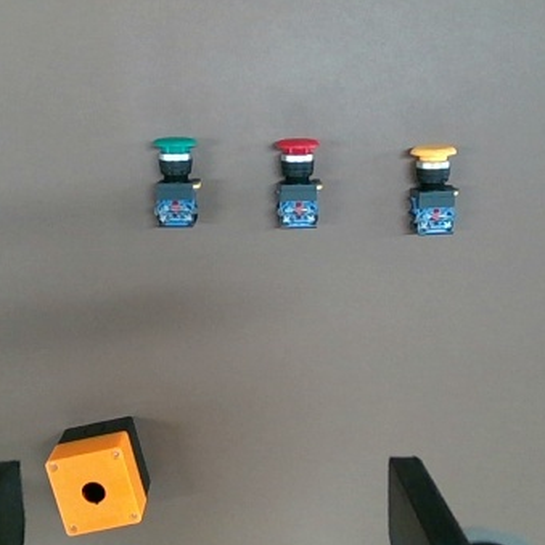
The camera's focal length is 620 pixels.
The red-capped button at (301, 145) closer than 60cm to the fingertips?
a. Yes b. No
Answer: a
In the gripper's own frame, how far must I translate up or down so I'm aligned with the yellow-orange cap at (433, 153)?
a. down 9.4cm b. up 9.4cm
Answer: b
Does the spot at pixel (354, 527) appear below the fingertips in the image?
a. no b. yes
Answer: b
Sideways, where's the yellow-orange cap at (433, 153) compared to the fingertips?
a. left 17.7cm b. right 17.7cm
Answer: b
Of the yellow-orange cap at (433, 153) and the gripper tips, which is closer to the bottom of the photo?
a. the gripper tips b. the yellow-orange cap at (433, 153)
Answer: a
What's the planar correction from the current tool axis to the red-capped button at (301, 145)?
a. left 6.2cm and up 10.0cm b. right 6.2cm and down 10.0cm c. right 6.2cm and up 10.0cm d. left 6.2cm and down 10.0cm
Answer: c
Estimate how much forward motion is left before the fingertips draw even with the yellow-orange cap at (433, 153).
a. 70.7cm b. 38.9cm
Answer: b
